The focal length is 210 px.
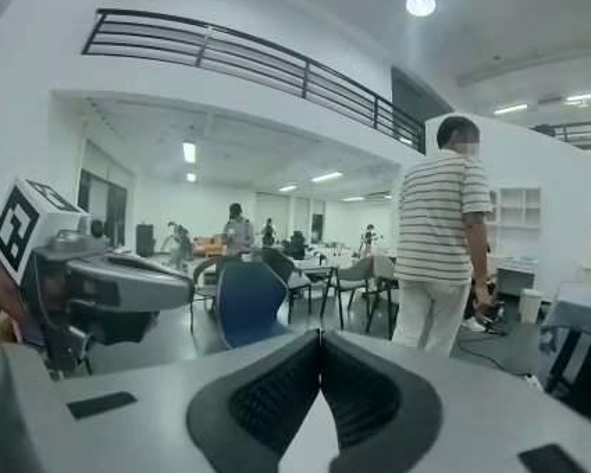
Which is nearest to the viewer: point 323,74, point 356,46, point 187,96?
point 187,96

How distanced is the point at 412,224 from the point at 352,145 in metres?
2.780

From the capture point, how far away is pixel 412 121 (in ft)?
14.548

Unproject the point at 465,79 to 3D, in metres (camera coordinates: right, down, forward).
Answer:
(5.841, -5.502, 4.822)

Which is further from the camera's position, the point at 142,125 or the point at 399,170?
the point at 399,170

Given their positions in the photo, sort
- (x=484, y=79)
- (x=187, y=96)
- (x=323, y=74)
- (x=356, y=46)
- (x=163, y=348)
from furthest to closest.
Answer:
1. (x=484, y=79)
2. (x=356, y=46)
3. (x=323, y=74)
4. (x=187, y=96)
5. (x=163, y=348)

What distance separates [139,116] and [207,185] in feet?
13.314

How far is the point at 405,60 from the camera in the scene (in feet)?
12.981

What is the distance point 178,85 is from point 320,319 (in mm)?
3598

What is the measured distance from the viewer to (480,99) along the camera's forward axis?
5316 mm

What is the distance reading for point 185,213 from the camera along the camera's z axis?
22.178ft

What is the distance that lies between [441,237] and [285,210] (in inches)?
275.47

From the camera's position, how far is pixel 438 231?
932 millimetres

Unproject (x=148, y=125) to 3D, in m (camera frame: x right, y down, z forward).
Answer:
(-2.784, -1.987, 3.237)

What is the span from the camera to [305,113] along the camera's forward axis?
115.20 inches

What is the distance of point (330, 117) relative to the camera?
3.106 metres

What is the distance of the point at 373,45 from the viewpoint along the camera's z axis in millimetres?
3630

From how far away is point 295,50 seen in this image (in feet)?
9.938

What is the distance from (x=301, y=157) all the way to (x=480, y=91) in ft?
24.398

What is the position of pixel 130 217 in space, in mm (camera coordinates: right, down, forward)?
(-5404, -541, 6002)

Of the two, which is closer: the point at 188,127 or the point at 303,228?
the point at 188,127

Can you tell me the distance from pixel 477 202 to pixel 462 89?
28.141 ft

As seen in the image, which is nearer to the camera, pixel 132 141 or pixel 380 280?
pixel 380 280
